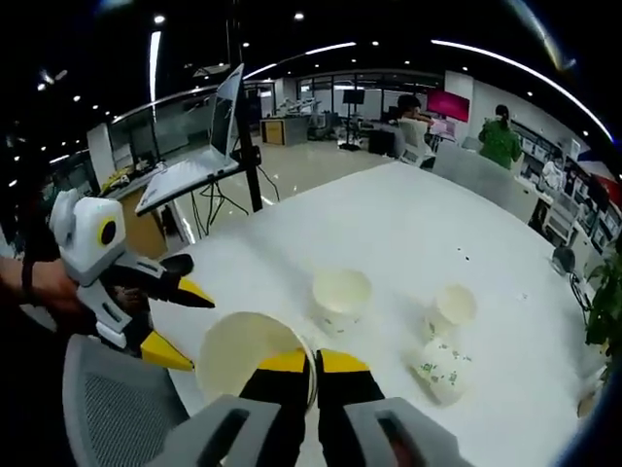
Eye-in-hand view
(1) Estimate depth: the cup @ column 439, row 370.
Options: 6.8 in | 4.7 in | 9.9 in | 14.4 in
Solution: 6.8 in
(2) What depth would a depth sensor at the camera report for the spot at column 199, row 321?
Options: 11.3 in | 6.4 in | 20.1 in
Solution: 11.3 in
(3) The spot at column 400, row 386 — depth?
Options: 4.8 in | 8.1 in
Solution: 8.1 in
(4) How far is the cup @ column 439, row 370 located from the spot at column 400, row 386?
Options: 2.4 in | 1.4 in
Solution: 2.4 in
(5) Am I right that the spot at column 431, row 399 is closer to the camera than the spot at column 315, row 105, or not?
Options: Yes | No
Solution: Yes
(6) i need the depth for the spot at column 290, row 86
Options: 176.0 in | 850.1 in | 386.8 in
Solution: 176.0 in
(7) Let me know the depth of the spot at column 235, row 163.
Options: 16.5 in | 23.5 in
Solution: 16.5 in
(8) What's the depth to the spot at column 383, row 350?
Options: 9.9 in | 19.1 in
Solution: 9.9 in
